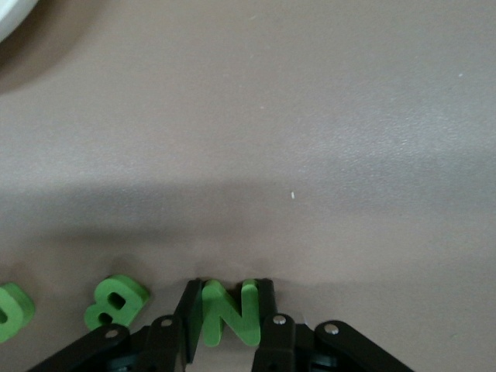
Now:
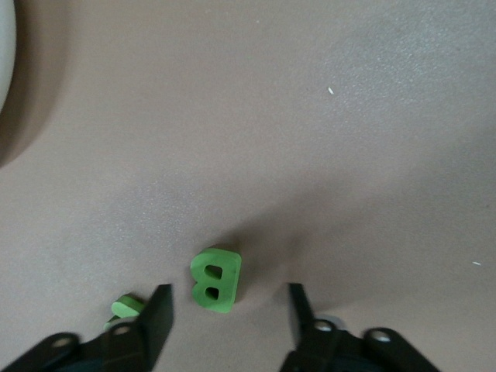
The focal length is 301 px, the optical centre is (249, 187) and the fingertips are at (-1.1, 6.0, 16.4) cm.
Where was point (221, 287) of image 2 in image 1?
[116, 318]
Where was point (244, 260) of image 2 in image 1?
[149, 303]
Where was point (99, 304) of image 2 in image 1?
out of view
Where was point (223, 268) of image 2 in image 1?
[127, 301]
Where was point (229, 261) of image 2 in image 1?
[135, 298]
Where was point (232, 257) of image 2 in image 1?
[140, 296]
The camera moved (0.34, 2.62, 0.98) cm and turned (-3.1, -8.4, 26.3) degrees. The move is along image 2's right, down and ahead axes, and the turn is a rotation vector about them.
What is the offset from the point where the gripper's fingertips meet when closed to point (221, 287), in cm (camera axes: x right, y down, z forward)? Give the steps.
Match in image 1: (116, 318)
Lens distortion: small
With the camera's turn undone = (116, 318) rotated by (3.1, 8.4, -26.3) degrees = (229, 328)
Parallax in y = 328 - 287 = 41 px
Pixels from centre = 328 - 187 = 141 px
Depth = (focal length × move down - pixels from centre × move ahead) / parallax = (301 × 2.62 - 141 × 0.98) / 41 = (788.62 - 138.18) / 41 = 650.44 / 41 = 15.9 cm
Right of the camera = (x - centre x) × depth / focal length = (221 - 249) × 15.9 / 301 = -1.5 cm
Down from the camera = (y - centre y) × depth / focal length = (287 - 187) × 15.9 / 301 = 5.3 cm
Offset = (right, down, depth) - fingertips = (-1.5, 5.3, 15.9) - (-1.1, 6.0, 16.4) = (-0.4, -0.7, -0.5) cm
Between the fingers? yes
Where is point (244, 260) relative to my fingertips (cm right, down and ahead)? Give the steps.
Match in image 1: (149, 303)
Lens distortion: small
With the camera's turn undone = (149, 303) rotated by (3.1, 8.4, -26.3) degrees = (251, 304)
Parallax in y = 304 - 260 = 44 px
Pixels from centre = 304 - 187 = 117 px
Depth = (focal length × move down - pixels from centre × move ahead) / parallax = (301 × 2.62 - 117 × 0.98) / 44 = (788.62 - 114.66) / 44 = 673.96 / 44 = 15.3 cm
Right of the camera = (x - centre x) × depth / focal length = (244 - 249) × 15.3 / 301 = -0.3 cm
Down from the camera = (y - centre y) × depth / focal length = (260 - 187) × 15.3 / 301 = 3.7 cm
Offset = (right, down, depth) - fingertips = (-0.3, 3.7, 15.3) - (-1.1, 6.0, 16.4) = (0.8, -2.3, -1.1) cm
Between the fingers? no
